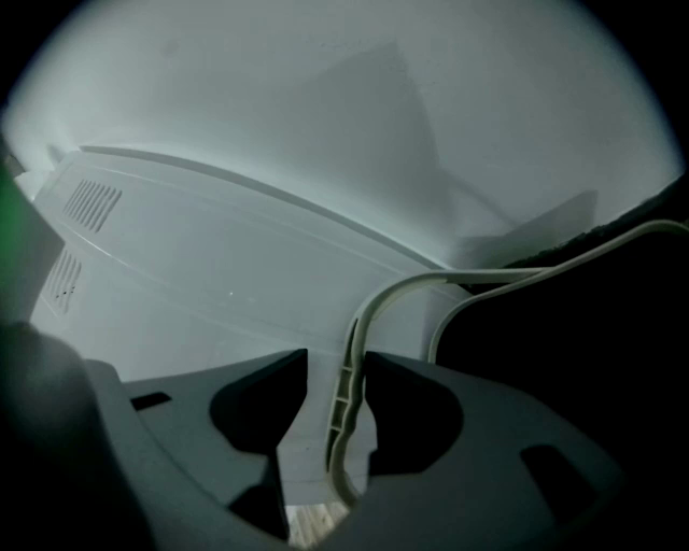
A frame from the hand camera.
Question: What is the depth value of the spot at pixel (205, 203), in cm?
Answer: Estimated at 11.7cm.

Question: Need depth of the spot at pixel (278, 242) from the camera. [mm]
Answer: 136mm.

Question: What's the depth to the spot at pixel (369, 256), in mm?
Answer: Maybe 166mm.

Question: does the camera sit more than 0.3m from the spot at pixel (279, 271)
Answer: No

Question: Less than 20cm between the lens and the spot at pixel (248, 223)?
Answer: Yes

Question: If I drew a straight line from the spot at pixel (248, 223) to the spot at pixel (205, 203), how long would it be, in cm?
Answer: Around 4.9cm.

